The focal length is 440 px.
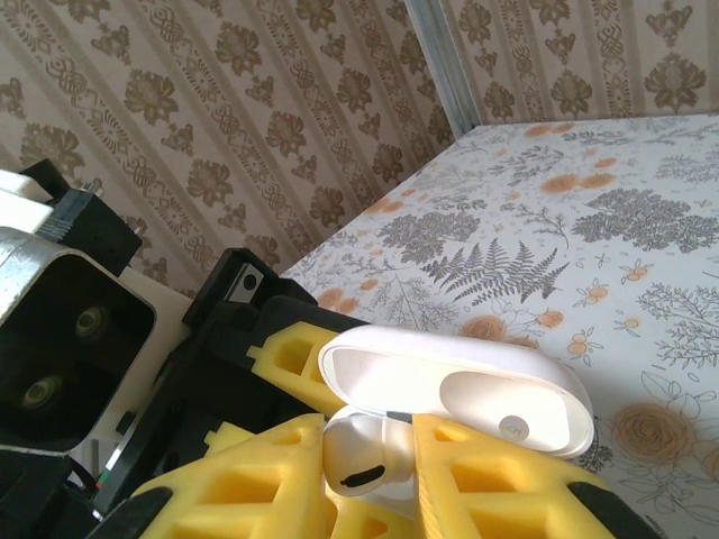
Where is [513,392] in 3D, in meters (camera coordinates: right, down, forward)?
(0.029, 0.023, 0.083)

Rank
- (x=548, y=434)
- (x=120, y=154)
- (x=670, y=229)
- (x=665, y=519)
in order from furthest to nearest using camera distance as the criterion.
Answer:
(x=120, y=154), (x=670, y=229), (x=665, y=519), (x=548, y=434)

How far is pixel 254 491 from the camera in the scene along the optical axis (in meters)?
0.073

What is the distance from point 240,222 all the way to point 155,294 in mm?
562

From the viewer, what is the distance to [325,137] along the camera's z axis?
725 mm

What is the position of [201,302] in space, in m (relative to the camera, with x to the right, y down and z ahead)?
(-0.057, 0.012, 0.154)

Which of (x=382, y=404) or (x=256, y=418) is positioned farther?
(x=256, y=418)

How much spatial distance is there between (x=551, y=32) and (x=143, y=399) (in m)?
0.697

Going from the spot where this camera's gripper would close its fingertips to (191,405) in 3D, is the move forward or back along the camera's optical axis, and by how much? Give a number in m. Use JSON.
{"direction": "forward", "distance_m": 0.043}

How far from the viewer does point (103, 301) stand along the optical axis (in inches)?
4.14

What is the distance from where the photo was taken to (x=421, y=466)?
0.069m

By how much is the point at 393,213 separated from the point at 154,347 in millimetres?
531

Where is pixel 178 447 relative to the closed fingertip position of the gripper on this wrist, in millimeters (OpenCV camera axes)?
(-56, 17, 36)

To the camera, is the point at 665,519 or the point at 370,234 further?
the point at 370,234

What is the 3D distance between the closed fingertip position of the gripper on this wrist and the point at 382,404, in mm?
12

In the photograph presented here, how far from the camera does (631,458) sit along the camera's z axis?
0.247 meters

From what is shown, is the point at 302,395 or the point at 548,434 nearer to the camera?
the point at 548,434

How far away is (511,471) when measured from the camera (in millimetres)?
70

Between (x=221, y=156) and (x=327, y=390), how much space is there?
0.599 metres

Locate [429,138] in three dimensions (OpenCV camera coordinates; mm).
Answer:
(127, -247, 831)

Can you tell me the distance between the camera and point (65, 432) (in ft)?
0.343

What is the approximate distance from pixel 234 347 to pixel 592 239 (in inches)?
14.88

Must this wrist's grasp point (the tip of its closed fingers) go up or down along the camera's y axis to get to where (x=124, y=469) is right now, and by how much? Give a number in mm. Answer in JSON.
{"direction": "down", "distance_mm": 23}

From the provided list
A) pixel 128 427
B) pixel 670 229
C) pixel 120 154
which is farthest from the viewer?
pixel 120 154

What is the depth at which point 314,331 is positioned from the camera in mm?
129

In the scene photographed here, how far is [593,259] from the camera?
0.388 m

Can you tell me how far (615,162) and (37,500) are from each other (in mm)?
624
